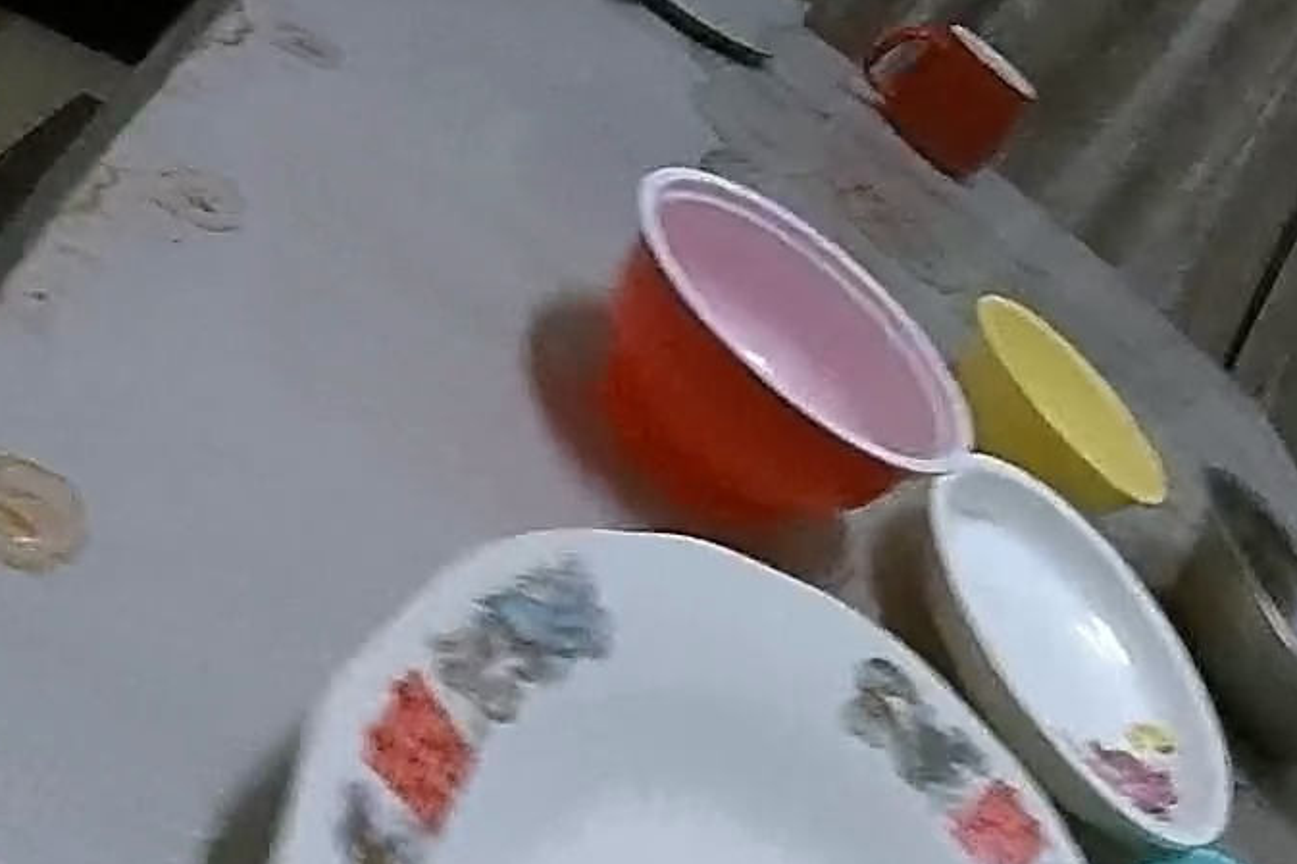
To head to the steel bowl located at [1280, 639], should the red bowl located at [766, 380] move down or up in the image? -> Down.
Is the red bowl located at [766, 380] too wide to go between the gripper's fingers at their full opening of 200 mm? Return a boolean. -> False
answer left or right: which way must the steel bowl located at [1280, 639] move to be horizontally centred in the image? -> Left.
Determine if the steel bowl located at [1280, 639] sits right or left of the red bowl located at [766, 380] in the picture. -> Right.
which direction in depth does the red bowl located at [766, 380] travel to get to the steel bowl located at [1280, 639]: farther from the camera or closer to it? -> Farther.
